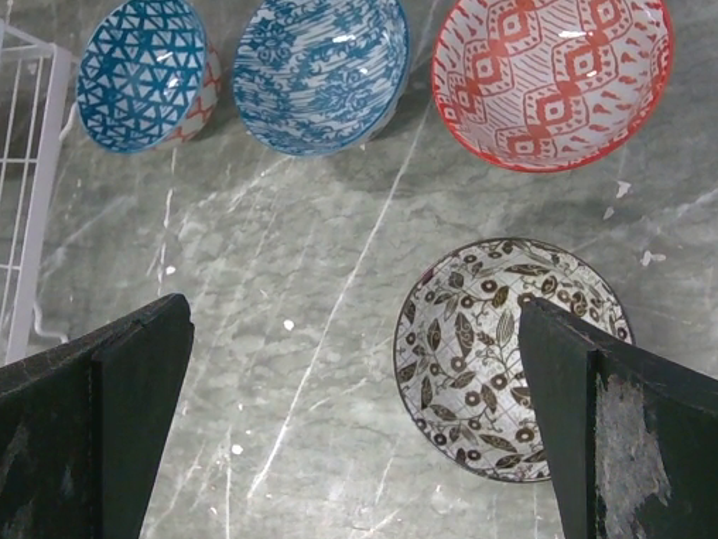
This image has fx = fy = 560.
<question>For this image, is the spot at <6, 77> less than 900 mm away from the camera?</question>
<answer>yep</answer>
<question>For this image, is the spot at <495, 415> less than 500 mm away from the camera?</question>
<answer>yep</answer>
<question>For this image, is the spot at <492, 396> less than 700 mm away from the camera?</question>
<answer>yep</answer>
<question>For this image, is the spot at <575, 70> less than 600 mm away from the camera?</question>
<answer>yep</answer>
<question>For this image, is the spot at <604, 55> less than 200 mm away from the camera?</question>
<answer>nope</answer>
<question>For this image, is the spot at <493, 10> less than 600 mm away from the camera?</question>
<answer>yep</answer>
